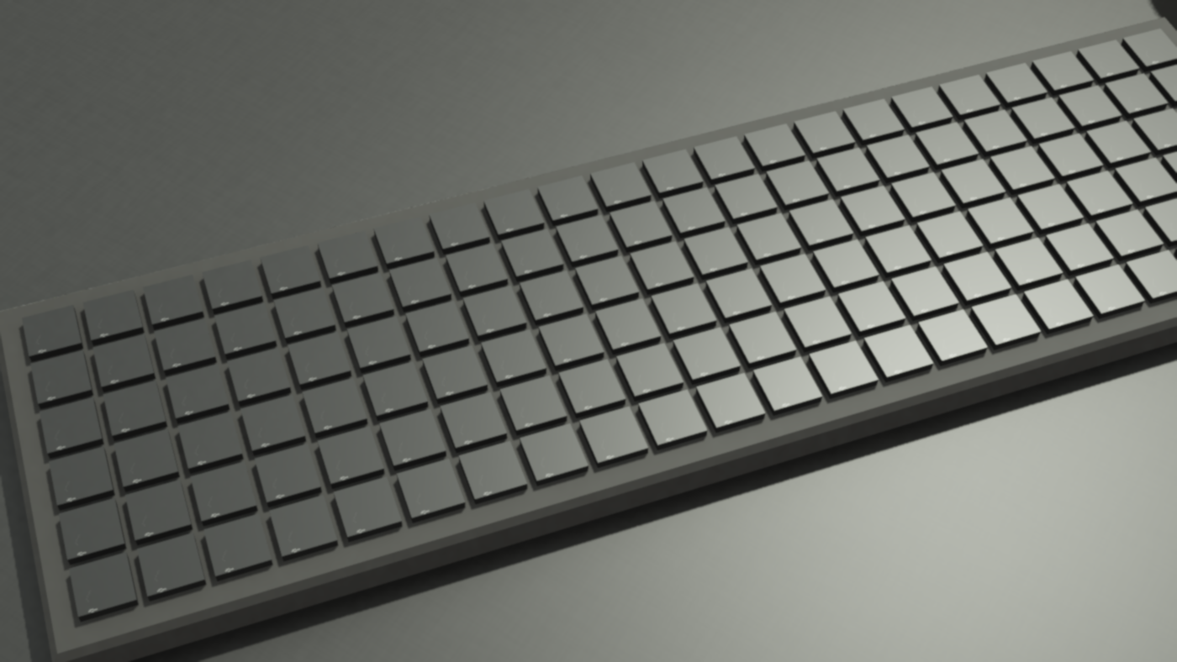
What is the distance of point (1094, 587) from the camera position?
472mm

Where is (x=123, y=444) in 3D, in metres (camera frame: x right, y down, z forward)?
(-0.138, 0.034, 0.478)

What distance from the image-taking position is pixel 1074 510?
48.8cm

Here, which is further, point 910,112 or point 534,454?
point 910,112

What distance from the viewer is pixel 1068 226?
21.28 inches

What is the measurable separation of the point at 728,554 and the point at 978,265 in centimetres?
13.1

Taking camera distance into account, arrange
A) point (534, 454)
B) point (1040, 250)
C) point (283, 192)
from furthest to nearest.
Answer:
1. point (283, 192)
2. point (1040, 250)
3. point (534, 454)

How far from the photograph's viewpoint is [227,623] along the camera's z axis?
454 millimetres

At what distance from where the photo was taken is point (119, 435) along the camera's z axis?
1.577 ft

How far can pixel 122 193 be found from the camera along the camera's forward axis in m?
0.562

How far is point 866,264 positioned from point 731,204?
0.163 feet

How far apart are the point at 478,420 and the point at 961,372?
0.495 ft

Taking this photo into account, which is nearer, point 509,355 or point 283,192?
point 509,355

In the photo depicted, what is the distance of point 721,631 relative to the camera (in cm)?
46.2

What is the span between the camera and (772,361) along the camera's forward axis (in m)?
0.504

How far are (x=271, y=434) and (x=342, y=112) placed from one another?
0.507 feet

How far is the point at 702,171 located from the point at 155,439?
0.203 m

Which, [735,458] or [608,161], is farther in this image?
[608,161]

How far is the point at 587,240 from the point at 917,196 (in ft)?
0.372

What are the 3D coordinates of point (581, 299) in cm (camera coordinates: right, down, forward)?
(-0.2, -1.0, 51.8)

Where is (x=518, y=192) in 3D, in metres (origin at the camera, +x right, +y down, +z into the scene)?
(-0.024, -0.047, 0.542)

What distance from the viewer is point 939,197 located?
1.784ft

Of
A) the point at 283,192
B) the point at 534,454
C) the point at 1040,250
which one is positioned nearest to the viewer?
the point at 534,454
